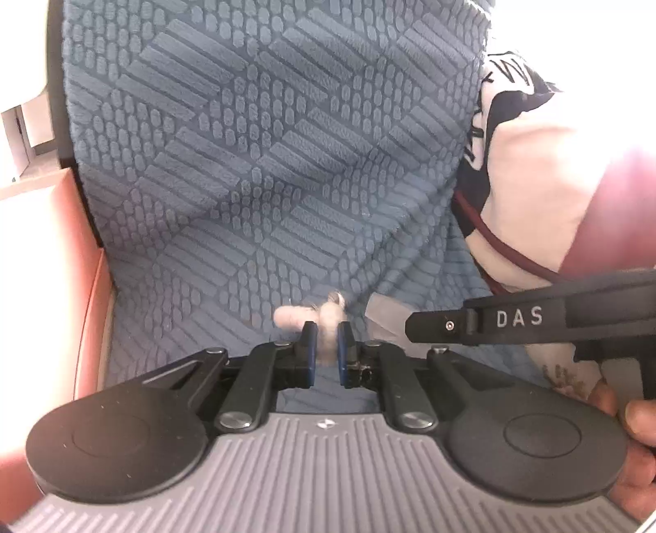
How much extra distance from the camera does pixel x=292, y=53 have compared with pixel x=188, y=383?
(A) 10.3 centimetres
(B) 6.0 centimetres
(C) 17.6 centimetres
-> (A)
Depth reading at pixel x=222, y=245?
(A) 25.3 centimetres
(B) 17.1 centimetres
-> (A)
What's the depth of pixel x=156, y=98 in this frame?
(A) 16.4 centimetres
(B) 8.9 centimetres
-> (A)
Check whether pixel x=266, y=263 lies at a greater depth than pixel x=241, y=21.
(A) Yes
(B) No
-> (A)
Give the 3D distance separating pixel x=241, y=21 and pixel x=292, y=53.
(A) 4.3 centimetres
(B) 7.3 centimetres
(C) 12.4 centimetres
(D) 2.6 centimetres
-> (A)
